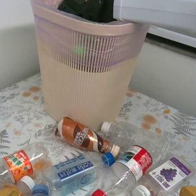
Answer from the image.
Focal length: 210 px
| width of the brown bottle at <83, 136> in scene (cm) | 5 |
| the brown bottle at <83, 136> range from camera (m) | 0.52 |
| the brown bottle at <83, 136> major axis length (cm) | 16 |
